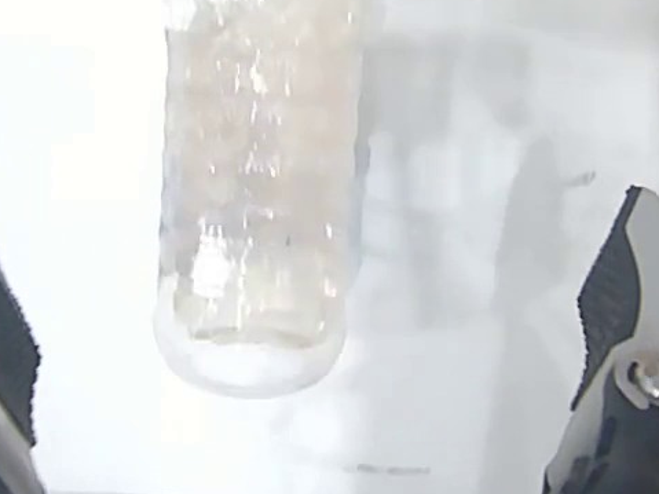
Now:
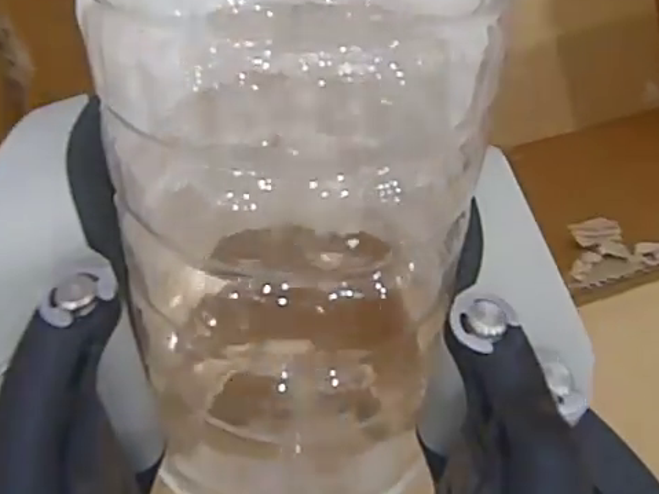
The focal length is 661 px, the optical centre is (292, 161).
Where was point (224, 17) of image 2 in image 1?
moved
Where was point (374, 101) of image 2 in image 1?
moved
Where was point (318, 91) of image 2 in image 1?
moved
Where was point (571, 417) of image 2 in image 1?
on the gripper
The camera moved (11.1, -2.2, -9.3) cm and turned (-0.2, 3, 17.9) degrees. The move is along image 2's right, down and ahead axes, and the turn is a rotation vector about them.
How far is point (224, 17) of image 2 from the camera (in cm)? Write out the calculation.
Same point in image 1: it moved, so can't triangulate
Depth by eye ≈ 8.0 cm
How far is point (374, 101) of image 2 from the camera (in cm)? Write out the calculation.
Same point in image 1: it moved, so can't triangulate
Depth by eye ≈ 8.4 cm
